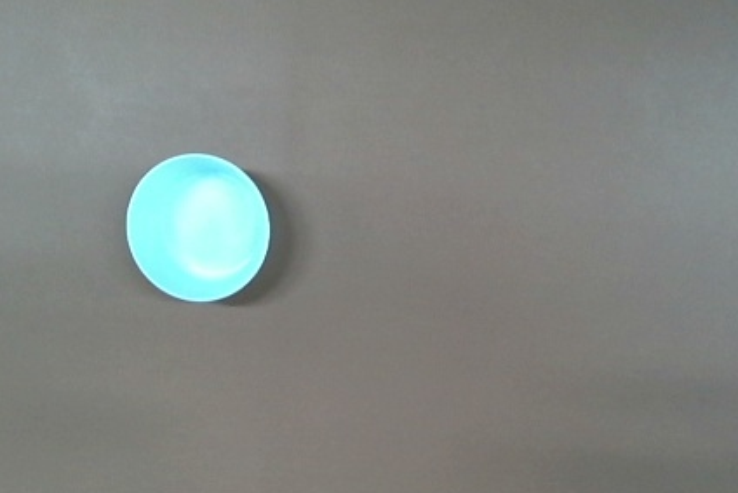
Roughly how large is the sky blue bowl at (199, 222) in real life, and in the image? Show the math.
True size ≈ 12.2 cm
Opposite edges: (198, 154), (198, 302)
Apparent size = 302 - 154 = 148 px
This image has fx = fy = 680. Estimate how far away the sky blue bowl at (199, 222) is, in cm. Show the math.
Depth = focal length · true size / apparent size = 680 · 12.2 / 148 = 56.1 cm
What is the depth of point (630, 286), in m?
0.564
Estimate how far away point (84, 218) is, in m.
0.596
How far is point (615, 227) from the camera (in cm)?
55.8
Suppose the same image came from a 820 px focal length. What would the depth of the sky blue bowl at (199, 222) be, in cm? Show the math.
Depth = focal length · true size / apparent size = 820 · 12.2 / 148 = 67.6 cm
